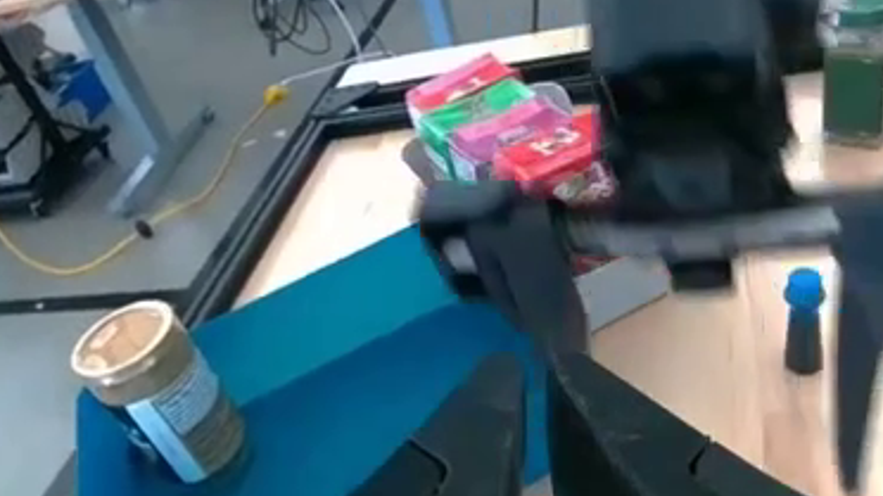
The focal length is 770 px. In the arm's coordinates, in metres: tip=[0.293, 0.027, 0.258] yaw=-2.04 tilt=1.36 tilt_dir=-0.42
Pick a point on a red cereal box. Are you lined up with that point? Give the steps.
Red cereal box: at (549, 164)
Where the gripper would land if lowered vertically: below the image
Gap right in the image ≈ 0.007 m
Gap up in the image ≈ 0.303 m
Image right, in the arm's axes = (cos(yaw), sin(yaw)) = (cos(-2.04), sin(-2.04)) = (-0.452, -0.892)
Image up, in the arm's axes = (-sin(yaw), cos(yaw)) = (0.892, -0.452)
Move = gap right × image right + gap up × image up = 0.007 × (-0.452, -0.892) + 0.303 × (0.892, -0.452) = (0.267, -0.143) m
Goal = tip + move = (0.293, 0.027) + (0.267, -0.143) = (0.560, -0.116) m
Length of the move = √(0.267² + (-0.143)²) = 0.303 m
Lined up (within 0.02 m)? 0.303 ≥ 0.02, so no
